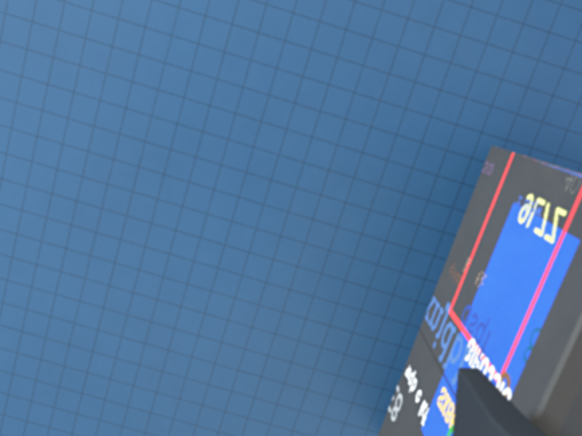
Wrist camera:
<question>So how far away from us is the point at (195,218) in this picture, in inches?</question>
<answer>around 8.4 inches</answer>
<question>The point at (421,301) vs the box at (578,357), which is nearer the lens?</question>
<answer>the box at (578,357)</answer>
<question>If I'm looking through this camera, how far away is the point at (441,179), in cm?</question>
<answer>around 21.3 centimeters</answer>
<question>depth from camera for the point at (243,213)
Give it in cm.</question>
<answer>around 21.4 centimeters</answer>
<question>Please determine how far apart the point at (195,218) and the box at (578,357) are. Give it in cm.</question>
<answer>around 12.2 centimeters</answer>
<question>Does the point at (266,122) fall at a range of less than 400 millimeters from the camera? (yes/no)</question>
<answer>yes</answer>
